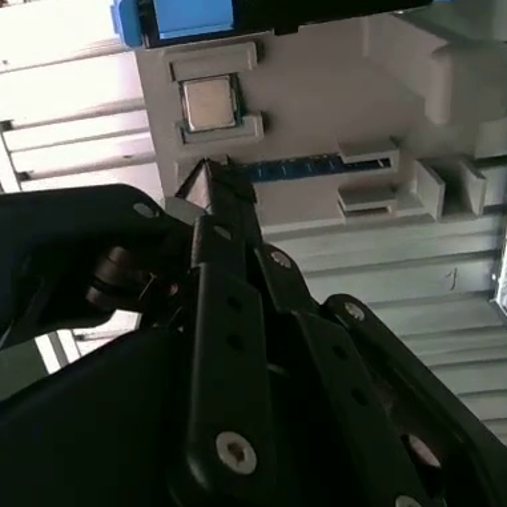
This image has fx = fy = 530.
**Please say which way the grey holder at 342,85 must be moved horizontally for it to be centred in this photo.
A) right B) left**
B

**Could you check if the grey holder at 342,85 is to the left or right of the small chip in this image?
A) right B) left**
A

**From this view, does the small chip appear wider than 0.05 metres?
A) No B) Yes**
A

